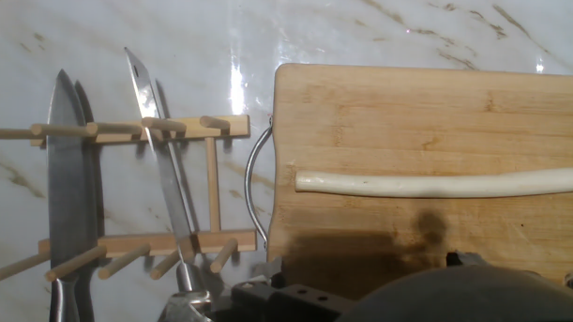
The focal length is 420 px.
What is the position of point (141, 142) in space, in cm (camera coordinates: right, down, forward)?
(-14.7, -1.9, 43.0)

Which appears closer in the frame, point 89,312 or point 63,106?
point 63,106

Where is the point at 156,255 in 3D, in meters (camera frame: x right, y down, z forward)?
(-0.127, 0.092, 0.414)

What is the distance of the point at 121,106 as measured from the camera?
0.430 metres

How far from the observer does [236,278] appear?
0.431m

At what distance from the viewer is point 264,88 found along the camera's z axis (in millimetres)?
428

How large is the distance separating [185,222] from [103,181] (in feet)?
0.321

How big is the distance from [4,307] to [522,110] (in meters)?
0.552

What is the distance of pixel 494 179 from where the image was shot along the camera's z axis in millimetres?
394

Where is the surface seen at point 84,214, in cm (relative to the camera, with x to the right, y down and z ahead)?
(-19.0, 5.0, 40.2)

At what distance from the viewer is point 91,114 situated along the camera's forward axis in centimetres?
43.0

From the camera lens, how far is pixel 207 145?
421mm

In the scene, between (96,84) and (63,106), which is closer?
(63,106)

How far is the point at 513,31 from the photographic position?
0.424 m

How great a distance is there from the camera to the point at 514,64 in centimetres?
42.4

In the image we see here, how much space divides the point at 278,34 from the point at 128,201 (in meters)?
0.226

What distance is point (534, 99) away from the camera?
405 millimetres

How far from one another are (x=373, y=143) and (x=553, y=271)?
8.35 inches

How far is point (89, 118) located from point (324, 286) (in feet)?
0.944

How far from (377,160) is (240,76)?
6.27 inches

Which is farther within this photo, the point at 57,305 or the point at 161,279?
the point at 161,279
